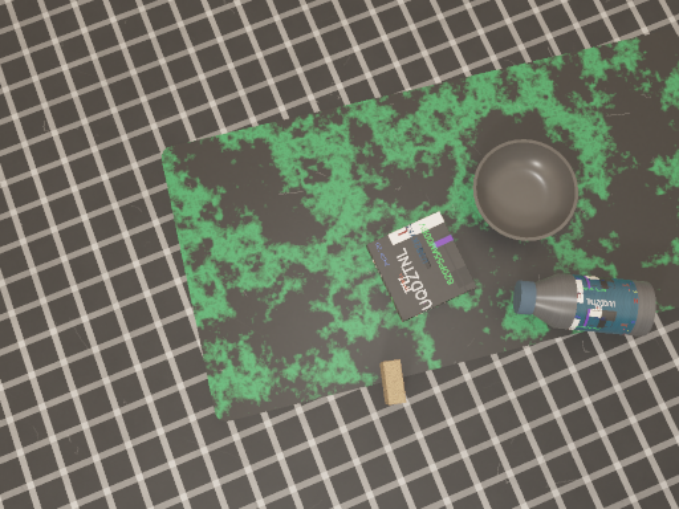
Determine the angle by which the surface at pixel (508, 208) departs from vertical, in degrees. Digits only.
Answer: 90
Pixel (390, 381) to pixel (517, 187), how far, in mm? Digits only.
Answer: 227
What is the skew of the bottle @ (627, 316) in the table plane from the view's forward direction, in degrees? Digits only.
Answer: 84
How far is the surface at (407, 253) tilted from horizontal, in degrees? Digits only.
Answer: 0
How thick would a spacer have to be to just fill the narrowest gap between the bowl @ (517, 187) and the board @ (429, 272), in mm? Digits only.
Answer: 32
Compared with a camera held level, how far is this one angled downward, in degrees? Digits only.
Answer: 79
